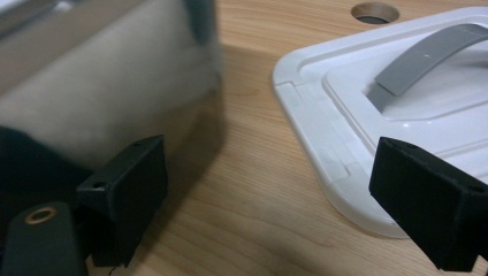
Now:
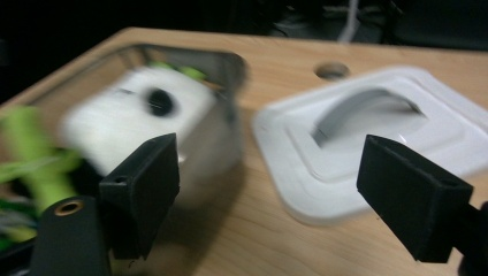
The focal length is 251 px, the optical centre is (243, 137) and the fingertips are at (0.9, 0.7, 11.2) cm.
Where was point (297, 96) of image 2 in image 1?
[336, 39]
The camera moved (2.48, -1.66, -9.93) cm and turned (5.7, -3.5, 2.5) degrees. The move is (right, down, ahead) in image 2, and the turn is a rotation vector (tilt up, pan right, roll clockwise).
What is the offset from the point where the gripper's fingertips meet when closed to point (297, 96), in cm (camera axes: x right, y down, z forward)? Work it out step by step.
Match in image 1: (336, 39)
Lens distortion: small
Corrected for the turn = (336, 39) rotated by (-5.7, 3.5, -2.5) degrees = (347, 61)
Shift in x = 347 − 297 = 50 px
Pixels from centre = 347 − 243 = 104 px
Depth = (focal length × move right − pixels from centre × move ahead) / shift = (251 × 2.48 − 104 × (-9.93)) / 50 = (622.48 − (-1032.72)) / 50 = 1655.2 / 50 = 33.1 cm
Right of the camera = (x − centre x) × depth / focal length = (297 − 243) × 33.1 / 251 = 7.1 cm
Down from the camera = (y − centre y) × depth / focal length = (96 − 137) × 33.1 / 251 = -5.4 cm
Offset = (right, down, depth) − fingertips = (7.1, -5.4, 33.1) − (0.9, 0.7, 11.2) = (6.2, -6.1, 21.9) cm
Between the fingers? no
